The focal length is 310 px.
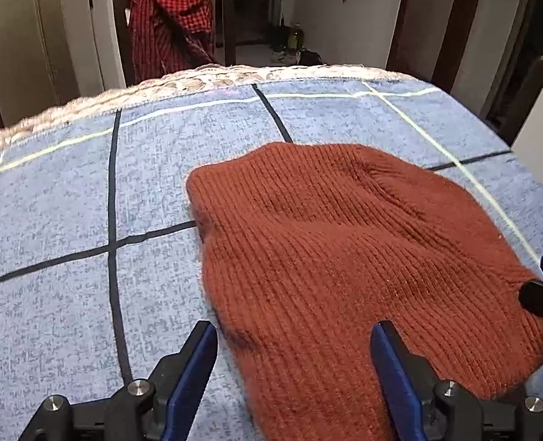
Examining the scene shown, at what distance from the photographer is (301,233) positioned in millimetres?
162

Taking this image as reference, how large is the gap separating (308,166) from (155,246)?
0.379 feet

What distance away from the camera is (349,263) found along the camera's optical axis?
0.485 feet

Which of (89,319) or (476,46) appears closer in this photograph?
(89,319)

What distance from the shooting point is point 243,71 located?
42.2 cm

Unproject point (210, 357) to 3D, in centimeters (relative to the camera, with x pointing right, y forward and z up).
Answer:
(-2.3, 10.4, -4.9)

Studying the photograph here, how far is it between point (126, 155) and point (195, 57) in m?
0.79

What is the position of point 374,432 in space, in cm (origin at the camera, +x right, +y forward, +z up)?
(3.7, 8.9, -7.6)

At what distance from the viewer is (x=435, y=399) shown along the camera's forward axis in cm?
6.5

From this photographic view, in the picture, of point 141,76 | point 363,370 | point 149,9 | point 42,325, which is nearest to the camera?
point 363,370

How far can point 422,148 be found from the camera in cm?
28.9

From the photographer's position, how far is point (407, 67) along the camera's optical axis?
2.60 metres

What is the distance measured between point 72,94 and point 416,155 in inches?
36.63

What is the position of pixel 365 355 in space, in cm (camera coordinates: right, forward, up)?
(3.7, 11.2, -5.4)

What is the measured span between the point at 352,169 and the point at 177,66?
89.9 centimetres

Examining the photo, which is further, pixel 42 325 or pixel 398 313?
pixel 42 325

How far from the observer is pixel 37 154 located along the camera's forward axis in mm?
263

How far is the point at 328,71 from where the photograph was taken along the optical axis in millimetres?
434

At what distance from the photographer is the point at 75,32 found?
676mm

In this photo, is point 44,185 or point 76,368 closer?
point 76,368

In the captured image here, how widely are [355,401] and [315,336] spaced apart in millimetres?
32

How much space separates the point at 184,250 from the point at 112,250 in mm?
53

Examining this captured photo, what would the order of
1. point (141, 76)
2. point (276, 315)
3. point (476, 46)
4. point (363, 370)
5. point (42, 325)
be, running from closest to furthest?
point (363, 370) → point (276, 315) → point (42, 325) → point (141, 76) → point (476, 46)
